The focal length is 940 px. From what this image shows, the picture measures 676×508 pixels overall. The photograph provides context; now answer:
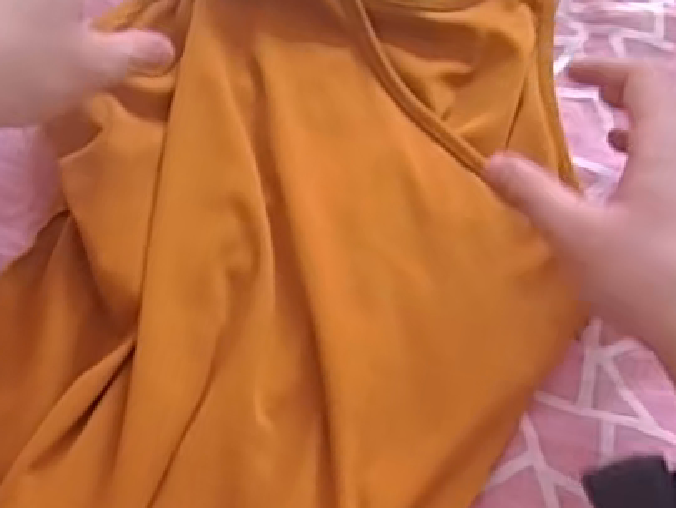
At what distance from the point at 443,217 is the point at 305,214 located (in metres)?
0.075

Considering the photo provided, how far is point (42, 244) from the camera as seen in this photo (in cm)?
46.6

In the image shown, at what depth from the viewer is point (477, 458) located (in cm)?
46.3

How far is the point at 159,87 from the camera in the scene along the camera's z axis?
1.694ft

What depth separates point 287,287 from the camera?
48.0 centimetres

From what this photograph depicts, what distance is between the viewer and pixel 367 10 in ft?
1.830

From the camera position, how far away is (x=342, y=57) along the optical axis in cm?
54.6

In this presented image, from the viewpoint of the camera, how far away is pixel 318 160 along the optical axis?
0.514 meters

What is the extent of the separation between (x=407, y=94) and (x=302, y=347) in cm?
16.6

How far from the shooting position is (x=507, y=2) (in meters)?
0.586

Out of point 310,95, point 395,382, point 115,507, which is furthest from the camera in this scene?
point 310,95

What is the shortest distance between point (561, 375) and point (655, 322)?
0.125 metres

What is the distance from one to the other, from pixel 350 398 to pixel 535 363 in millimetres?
99

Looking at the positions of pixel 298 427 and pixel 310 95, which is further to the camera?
pixel 310 95

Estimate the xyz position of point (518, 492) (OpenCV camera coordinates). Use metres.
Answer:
(0.088, 0.118, 0.475)

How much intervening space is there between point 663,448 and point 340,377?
163 millimetres

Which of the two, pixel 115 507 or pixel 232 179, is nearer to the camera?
pixel 115 507

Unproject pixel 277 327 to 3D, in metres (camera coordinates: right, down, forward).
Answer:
(-0.031, 0.037, 0.471)

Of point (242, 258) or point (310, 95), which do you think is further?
point (310, 95)

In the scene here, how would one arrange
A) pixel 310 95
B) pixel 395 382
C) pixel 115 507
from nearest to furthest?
1. pixel 115 507
2. pixel 395 382
3. pixel 310 95

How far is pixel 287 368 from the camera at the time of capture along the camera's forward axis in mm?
466

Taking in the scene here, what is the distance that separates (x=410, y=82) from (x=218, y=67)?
4.37 inches

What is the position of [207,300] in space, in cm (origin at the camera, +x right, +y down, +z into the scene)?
(-6.6, 2.3, 46.9)
